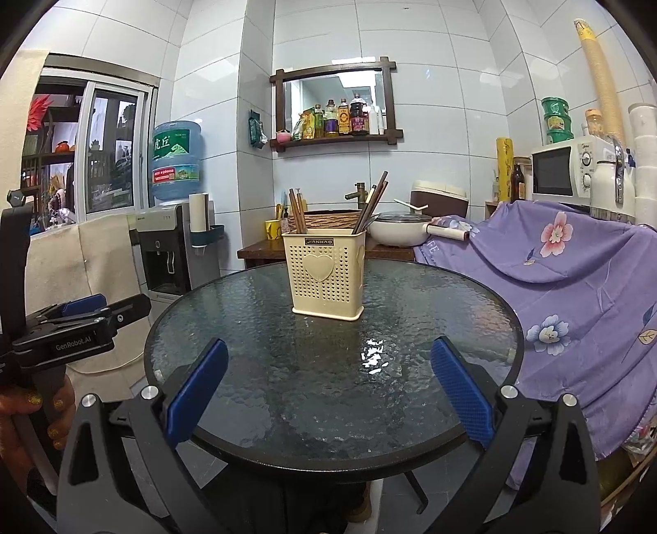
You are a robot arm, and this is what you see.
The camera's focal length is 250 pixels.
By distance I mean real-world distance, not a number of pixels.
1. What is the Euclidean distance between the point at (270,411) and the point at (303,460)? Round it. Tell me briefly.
Close to 3 inches.
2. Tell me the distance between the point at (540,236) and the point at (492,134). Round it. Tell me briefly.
approx 33 inches
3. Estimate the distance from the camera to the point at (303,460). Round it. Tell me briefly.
Looks like 7 inches.
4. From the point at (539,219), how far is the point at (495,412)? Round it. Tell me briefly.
Looks like 39 inches.
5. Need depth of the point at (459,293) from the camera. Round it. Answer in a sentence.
Its depth is about 21 inches.
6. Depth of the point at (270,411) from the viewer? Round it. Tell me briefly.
Looks like 10 inches.
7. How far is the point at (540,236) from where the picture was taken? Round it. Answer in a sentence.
It's 26 inches away.
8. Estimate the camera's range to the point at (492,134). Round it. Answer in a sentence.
The point at (492,134) sits about 44 inches away.
